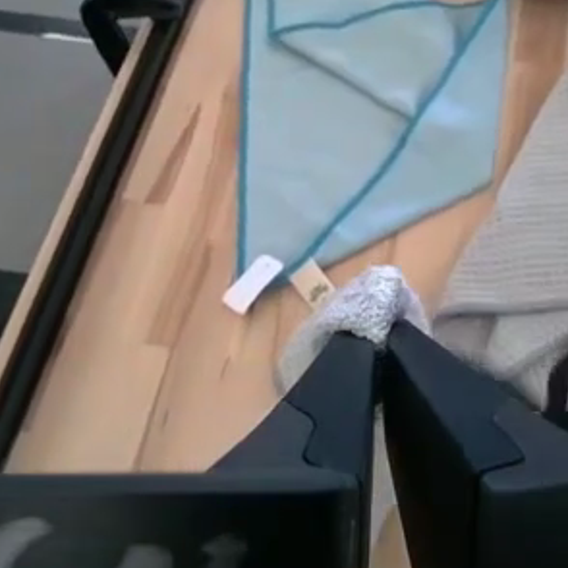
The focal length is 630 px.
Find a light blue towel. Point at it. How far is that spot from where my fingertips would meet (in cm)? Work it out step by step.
Where the fingertips would meet: at (373, 349), depth ≈ 11.0 cm
Light blue towel: at (375, 60), depth ≈ 56.6 cm
Forward = object depth − fingertip depth = 56.6 − 11.0 = 45.6 cm
Right of the fingertips ≈ 4.5 cm
Down from the fingertips ≈ -18.1 cm
Total distance = √(forward² + right² + down²) = √(45.6² + 4.5² + (-18.1)²) = 49.3 cm
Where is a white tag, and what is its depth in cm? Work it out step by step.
Position in the image: (263, 271)
Opposite edges: (230, 308), (274, 257)
Span in the image = √((274 − 230)² + (308 − 257)²) = 67 px
Physical span ≈ 5.3 cm
Distance from the camera = focal length × physical span ÷ span in the image = 630 × 5.3 ÷ 67 = 49.8 cm
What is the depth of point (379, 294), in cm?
10.4
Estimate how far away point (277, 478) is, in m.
0.036
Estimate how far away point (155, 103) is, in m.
0.579
